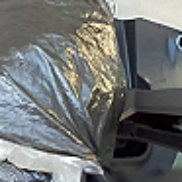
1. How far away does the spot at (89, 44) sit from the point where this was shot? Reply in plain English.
Looks like 17.6 cm.
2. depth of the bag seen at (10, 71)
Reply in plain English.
The depth is 14.2 cm.
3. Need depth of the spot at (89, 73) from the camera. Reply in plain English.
About 16.1 cm.
